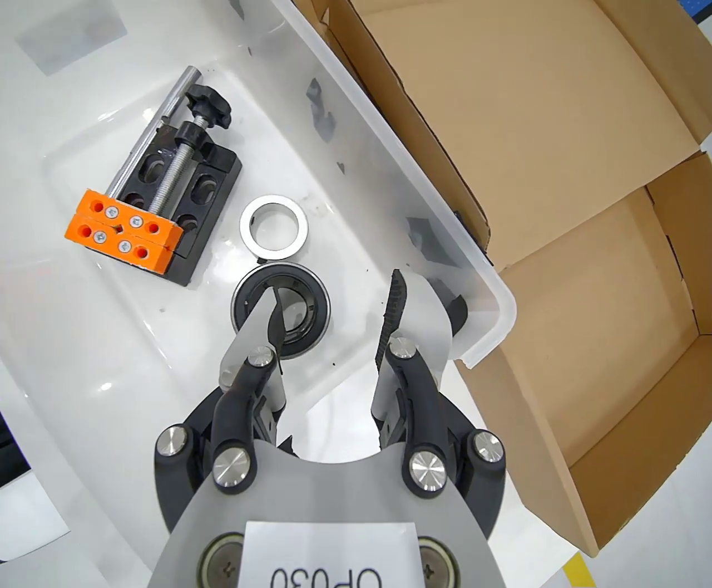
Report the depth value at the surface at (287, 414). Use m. 0.20 m.
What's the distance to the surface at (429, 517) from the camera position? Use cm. 5 cm.
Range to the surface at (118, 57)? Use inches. 8 in.
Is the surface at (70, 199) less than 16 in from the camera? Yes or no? Yes.
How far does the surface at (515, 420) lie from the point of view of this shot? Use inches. 7 in.
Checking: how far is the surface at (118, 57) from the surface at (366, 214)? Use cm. 24 cm.
